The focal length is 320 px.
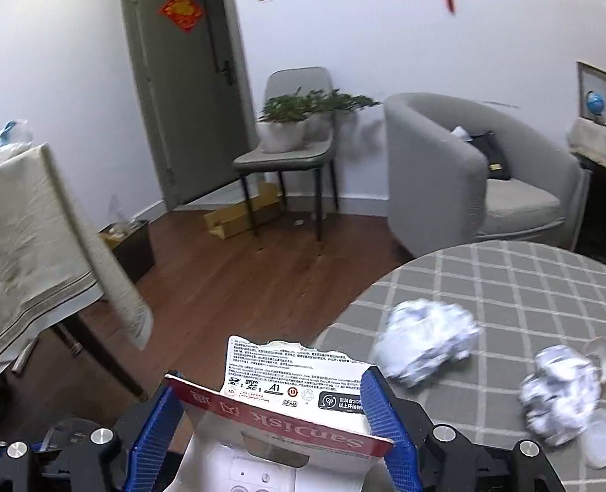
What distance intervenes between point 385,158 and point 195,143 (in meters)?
1.513

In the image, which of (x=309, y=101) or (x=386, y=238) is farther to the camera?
(x=386, y=238)

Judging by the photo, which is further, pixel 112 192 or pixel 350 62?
pixel 112 192

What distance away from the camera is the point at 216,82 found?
7.623ft

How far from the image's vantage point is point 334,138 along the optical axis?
57.88 inches

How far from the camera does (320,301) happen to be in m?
1.096

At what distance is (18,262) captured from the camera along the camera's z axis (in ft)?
1.106

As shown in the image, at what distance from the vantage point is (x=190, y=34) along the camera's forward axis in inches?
78.07

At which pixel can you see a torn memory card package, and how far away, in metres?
(284, 435), 0.093 metres

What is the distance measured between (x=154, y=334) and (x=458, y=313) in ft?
3.499

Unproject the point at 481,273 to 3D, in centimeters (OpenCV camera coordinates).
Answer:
(17.9, 2.1, 27.8)

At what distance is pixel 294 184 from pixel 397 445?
1772mm

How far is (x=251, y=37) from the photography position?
1.444 metres

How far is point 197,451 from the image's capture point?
105mm

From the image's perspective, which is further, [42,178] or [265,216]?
[265,216]

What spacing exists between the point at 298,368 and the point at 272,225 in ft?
5.265

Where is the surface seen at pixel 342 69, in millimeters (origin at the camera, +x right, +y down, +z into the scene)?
(215, -890, 1397)

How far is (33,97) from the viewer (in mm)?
1096
